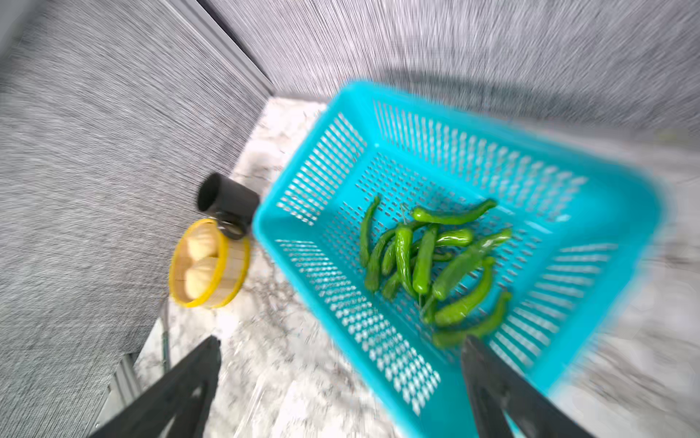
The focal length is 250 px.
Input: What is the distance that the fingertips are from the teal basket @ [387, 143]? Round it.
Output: Close to 0.35 meters.
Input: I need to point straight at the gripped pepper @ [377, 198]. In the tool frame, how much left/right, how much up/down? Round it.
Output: Shift 0.06 meters right and 0.07 meters down.
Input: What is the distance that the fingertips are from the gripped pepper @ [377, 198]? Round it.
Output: Close to 0.31 meters.
